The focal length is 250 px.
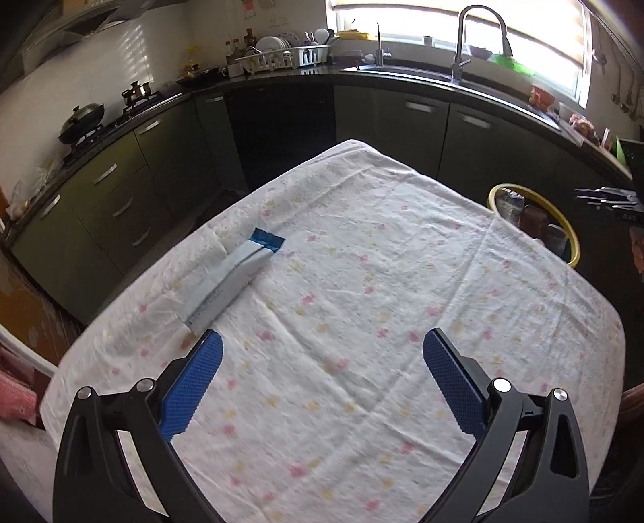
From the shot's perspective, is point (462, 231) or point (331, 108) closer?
point (462, 231)

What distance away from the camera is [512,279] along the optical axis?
0.21m

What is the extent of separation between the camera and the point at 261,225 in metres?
0.26

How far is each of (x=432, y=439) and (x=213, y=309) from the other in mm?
205

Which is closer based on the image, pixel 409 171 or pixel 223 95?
pixel 409 171

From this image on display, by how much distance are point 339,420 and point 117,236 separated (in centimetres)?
134.9

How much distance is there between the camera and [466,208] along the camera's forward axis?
0.28 m

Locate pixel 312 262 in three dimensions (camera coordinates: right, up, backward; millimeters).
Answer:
(-6, 3, -240)

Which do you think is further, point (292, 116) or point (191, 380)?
point (292, 116)

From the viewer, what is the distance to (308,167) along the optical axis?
31.3 cm

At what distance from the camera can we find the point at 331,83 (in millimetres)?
683

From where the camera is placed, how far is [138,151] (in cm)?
89.0

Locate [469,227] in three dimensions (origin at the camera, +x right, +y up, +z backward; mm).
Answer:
(181, 46, -256)

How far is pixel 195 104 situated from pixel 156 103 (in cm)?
24.3

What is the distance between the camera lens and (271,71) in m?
0.92

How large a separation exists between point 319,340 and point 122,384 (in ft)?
0.65

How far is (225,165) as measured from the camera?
4.331 feet

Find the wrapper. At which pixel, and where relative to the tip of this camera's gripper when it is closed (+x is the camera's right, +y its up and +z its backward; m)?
[232,282], offset (-0.077, 0.020, -0.079)
